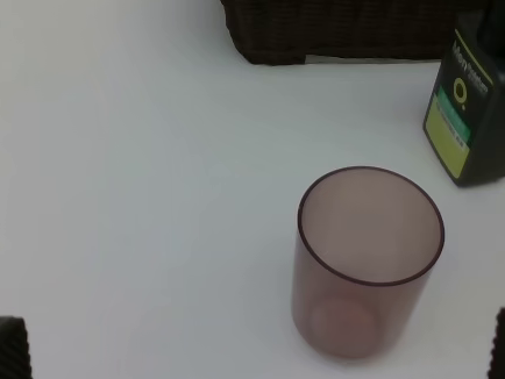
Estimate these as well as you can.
Would moving right or moving left take the gripper toward the cup?
right
Should the gripper move to the right or to the left in order to line up with the bottle?
right
Judging by the image, which way, down or up, should the bottle go to reach the cup?
down
